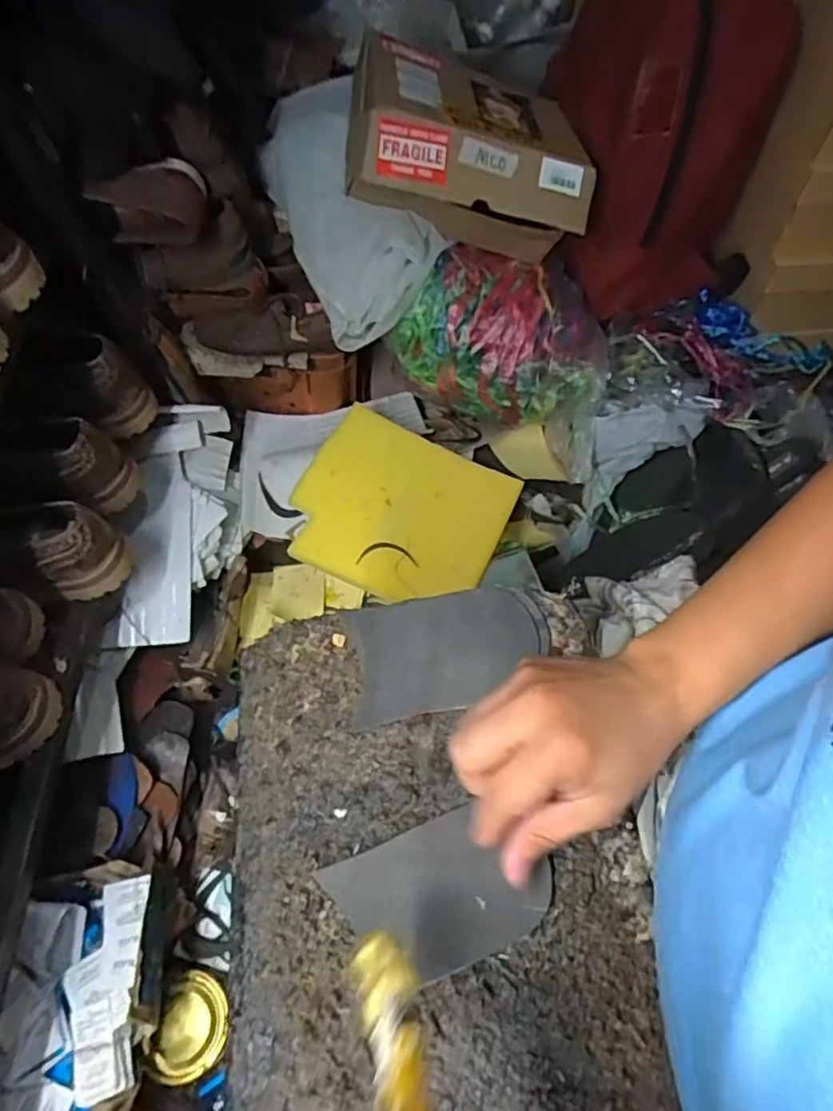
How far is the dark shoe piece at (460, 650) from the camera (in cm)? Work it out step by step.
Opposite edges: (360, 669), (548, 636)
True size ≈ 12.7 cm
Size in pixels = √((548 - 360)² + (669 - 636)²) = 191 px
Focal length ≈ 630 px
Distance from the camera = focal length · true size / size in pixels = 630 · 12.7 / 191 = 41.9 cm
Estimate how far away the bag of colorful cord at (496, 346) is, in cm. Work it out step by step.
Opposite edges: (386, 340), (606, 342)
True size ≈ 29.3 cm
Size in pixels = √((606 - 386)² + (342 - 340)²) = 220 px
Distance from the camera = focal length · true size / size in pixels = 630 · 29.3 / 220 = 83.9 cm
